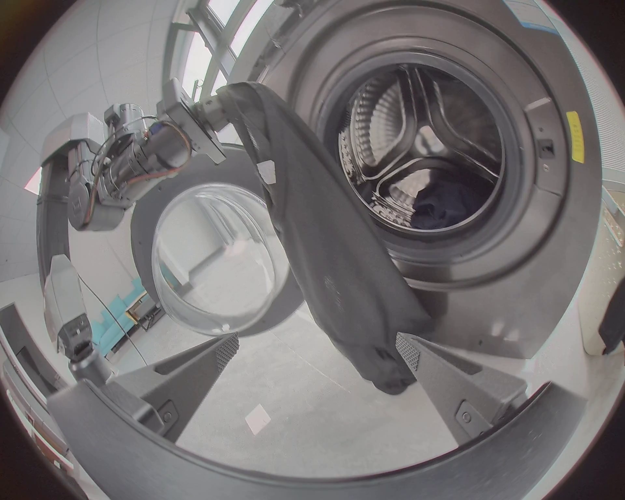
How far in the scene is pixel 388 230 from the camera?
0.347m

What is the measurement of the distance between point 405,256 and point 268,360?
0.643 metres

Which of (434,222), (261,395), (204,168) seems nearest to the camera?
(204,168)

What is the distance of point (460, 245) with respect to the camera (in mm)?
209

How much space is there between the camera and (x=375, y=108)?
385 mm

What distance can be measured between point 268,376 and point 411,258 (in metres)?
0.630

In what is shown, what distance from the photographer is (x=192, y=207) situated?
0.925ft

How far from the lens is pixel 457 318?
279 millimetres

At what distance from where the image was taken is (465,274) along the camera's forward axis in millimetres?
226

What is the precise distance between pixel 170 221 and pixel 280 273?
25.8 cm

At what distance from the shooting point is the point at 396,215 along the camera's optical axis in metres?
0.534

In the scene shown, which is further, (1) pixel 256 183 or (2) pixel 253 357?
(2) pixel 253 357

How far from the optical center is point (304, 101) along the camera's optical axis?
0.230m

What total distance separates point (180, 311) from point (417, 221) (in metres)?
0.596

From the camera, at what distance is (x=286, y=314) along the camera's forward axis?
1.310ft

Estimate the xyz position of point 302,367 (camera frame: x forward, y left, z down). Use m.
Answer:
(0.515, 0.035, 0.411)

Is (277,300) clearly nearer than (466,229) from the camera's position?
No

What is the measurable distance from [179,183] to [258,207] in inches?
6.62

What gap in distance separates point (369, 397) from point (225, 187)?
1.974 ft

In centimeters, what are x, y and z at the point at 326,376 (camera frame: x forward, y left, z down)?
(45.4, -4.4, 39.7)

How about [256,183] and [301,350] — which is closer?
[256,183]

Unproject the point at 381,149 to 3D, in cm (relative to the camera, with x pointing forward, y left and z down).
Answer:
(45.8, -21.4, -31.3)

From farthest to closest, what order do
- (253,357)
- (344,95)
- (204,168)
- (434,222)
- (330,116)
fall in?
(253,357) → (434,222) → (204,168) → (330,116) → (344,95)
